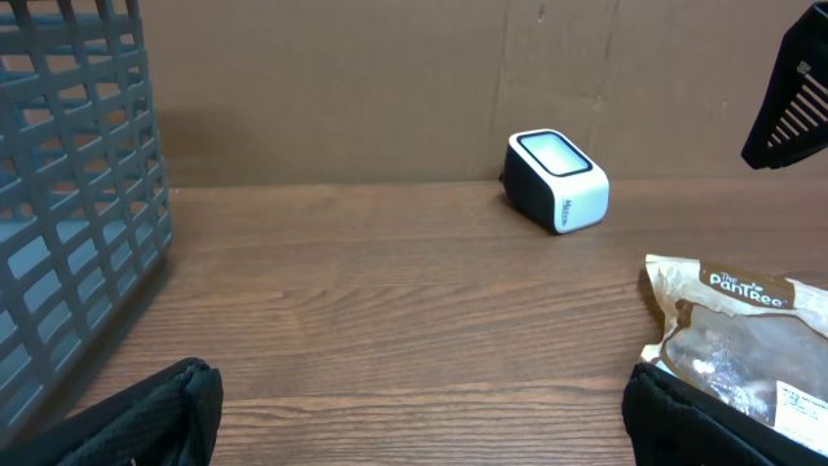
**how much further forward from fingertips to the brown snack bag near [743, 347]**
15.2 cm.

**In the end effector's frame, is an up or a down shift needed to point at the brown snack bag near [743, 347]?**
Down.

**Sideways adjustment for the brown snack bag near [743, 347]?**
22.6 cm to the right.

